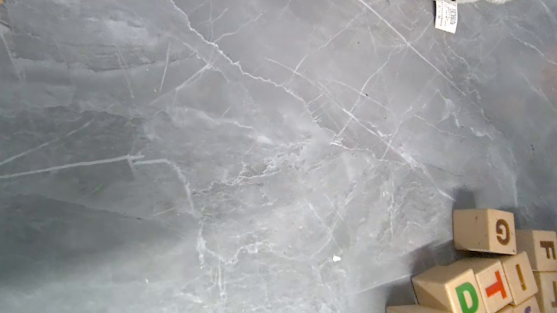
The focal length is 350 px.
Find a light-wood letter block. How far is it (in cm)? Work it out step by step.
Location: (482, 228)
Endpoints: (484, 209), (484, 251)
Size in the image = 251 - 209 = 42 px
Physical size ≈ 3.0 cm
Depth = focal length × physical size / size in the image = 350 × 3.0 / 42 = 25.0 cm
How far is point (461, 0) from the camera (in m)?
0.316
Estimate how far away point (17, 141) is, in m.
0.180
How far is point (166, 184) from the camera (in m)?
0.205
